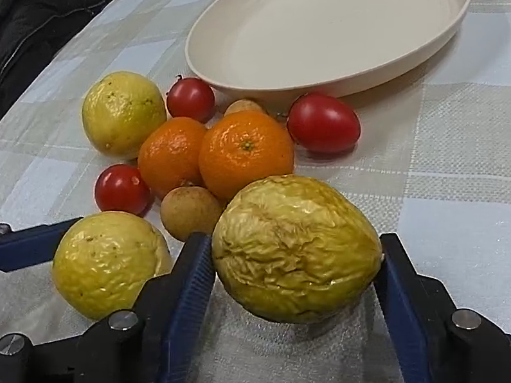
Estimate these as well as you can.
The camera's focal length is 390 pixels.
So that the arms' paths don't cross, which object should the left-hand arm in the image handle, the brown round fruit at (186, 209) or the wrinkled yellow fruit at (297, 253)?
A: the wrinkled yellow fruit
B: the brown round fruit
B: the brown round fruit
After rotating this photo by 360 degrees, is the brown round fruit at (186, 209) to the right or left of the wrinkled yellow fruit at (297, 253)?
A: left
B: right
A: left
If the red tomato at (326, 125) were put where the wrinkled yellow fruit at (297, 253) is and the wrinkled yellow fruit at (297, 253) where the red tomato at (326, 125) is, would the wrinkled yellow fruit at (297, 253) be moving toward the camera?
A: no
B: yes
A: no
If a function returns true when its first argument is nearer the camera, does `check(the red tomato at (326, 125), the wrinkled yellow fruit at (297, 253))` return true?
A: no
B: yes
A: no
